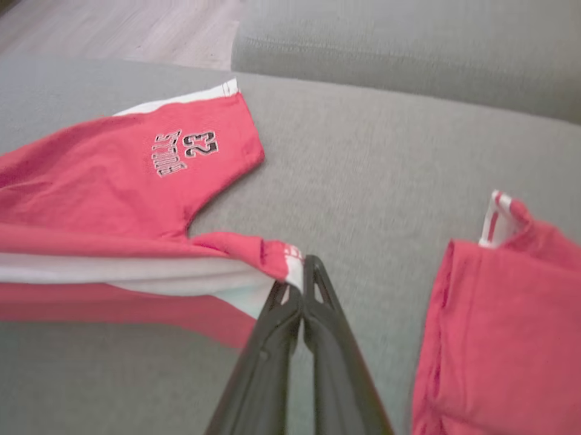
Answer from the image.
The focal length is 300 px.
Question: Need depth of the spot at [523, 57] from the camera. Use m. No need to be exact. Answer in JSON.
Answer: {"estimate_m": 0.38}

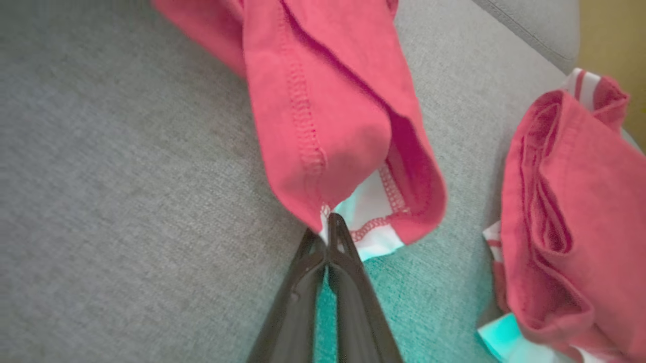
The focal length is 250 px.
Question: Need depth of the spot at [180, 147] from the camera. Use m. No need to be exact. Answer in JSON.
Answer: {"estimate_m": 0.09}

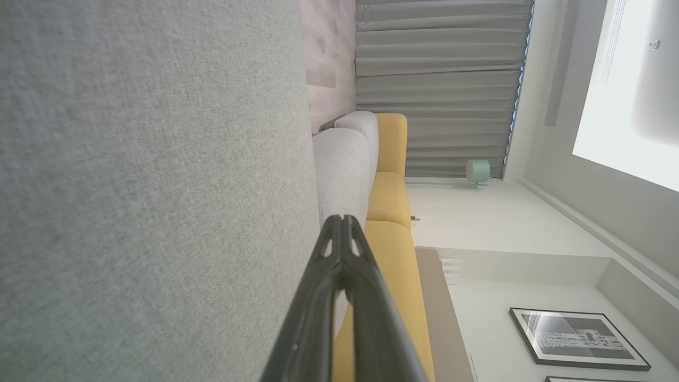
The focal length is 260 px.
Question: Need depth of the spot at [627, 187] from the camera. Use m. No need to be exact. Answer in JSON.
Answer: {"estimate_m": 1.93}

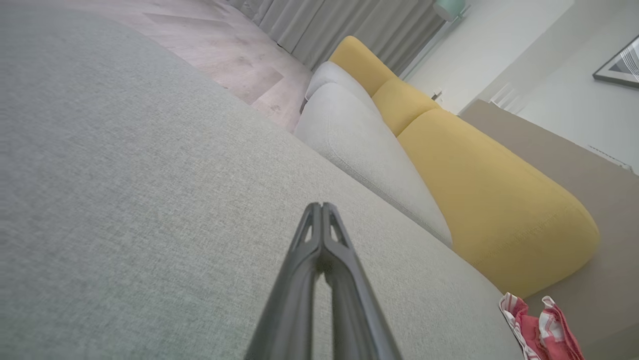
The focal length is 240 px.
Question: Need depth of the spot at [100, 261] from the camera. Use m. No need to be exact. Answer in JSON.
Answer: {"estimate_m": 0.12}

